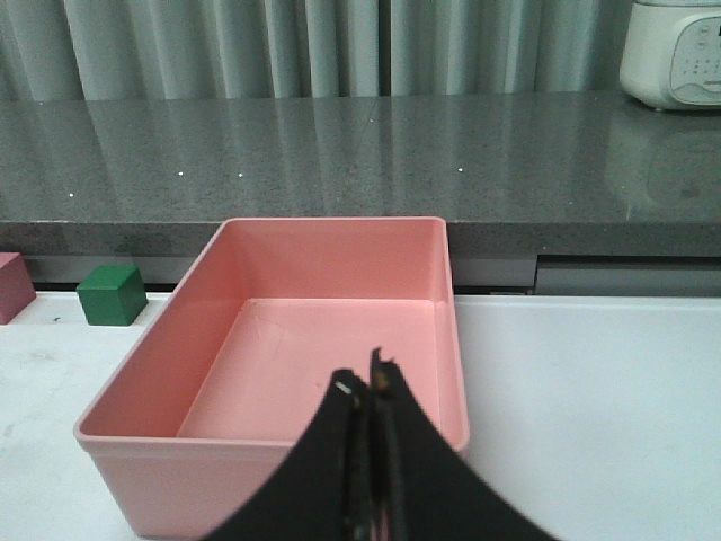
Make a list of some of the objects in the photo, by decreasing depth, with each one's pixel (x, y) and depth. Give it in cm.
gray curtain: [51, 50]; 120.0 cm
white rice cooker: [671, 58]; 85.7 cm
green block: [109, 295]; 59.3 cm
pink plastic bin: [213, 396]; 50.2 cm

